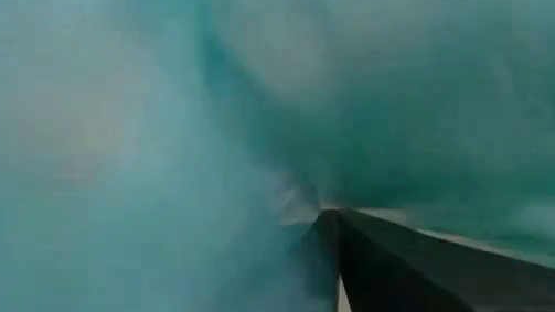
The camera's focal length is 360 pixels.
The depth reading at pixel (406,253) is 7.0 centimeters.
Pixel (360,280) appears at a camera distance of 7.8 centimeters.
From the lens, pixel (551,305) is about 3.4 centimeters away.
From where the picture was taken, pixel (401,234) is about 8.2 centimeters away.
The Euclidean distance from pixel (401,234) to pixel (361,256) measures 1.2 centimeters.
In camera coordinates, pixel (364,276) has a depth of 7.5 centimeters.
